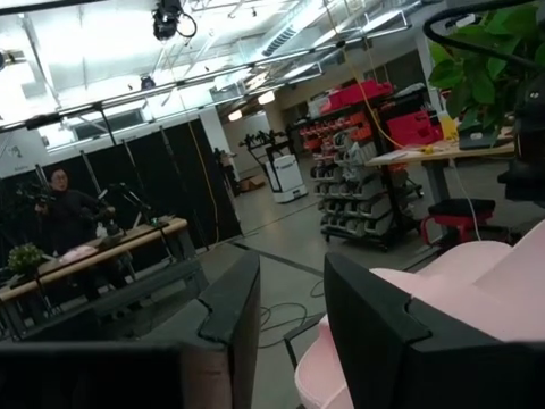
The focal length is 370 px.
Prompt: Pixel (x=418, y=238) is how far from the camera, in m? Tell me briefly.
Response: 3.29 m, roughly.

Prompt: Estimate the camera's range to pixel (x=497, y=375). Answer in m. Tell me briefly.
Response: 0.04 m or so.

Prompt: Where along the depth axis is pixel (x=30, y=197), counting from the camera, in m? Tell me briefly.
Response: 3.13 m or so.

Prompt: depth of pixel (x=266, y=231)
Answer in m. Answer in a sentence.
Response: That's 5.17 m.

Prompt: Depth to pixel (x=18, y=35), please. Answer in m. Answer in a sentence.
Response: Its depth is about 3.88 m.

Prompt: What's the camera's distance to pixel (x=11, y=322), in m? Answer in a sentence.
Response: Pixel (x=11, y=322) sits about 2.22 m away.

